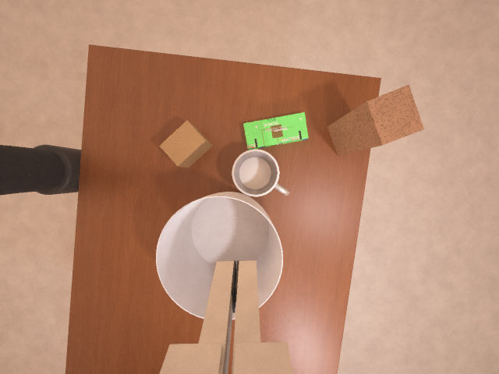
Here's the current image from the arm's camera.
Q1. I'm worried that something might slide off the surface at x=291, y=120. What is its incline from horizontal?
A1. approx. 0°

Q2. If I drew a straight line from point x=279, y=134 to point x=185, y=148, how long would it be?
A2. approx. 16.0 cm

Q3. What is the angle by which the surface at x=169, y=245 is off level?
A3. approx. 89°

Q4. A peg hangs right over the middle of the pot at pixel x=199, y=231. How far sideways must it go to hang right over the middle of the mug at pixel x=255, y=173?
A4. approx. 11.7 cm

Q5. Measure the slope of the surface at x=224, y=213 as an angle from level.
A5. approx. 0°

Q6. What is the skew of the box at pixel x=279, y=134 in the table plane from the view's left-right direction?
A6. approx. 10°

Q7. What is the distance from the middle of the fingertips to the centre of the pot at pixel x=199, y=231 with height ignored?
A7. approx. 4.7 cm

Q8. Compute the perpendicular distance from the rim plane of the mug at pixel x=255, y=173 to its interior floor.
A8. approx. 6.0 cm

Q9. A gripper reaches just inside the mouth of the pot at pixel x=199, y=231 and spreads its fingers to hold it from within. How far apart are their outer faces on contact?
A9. approx. 15.5 cm

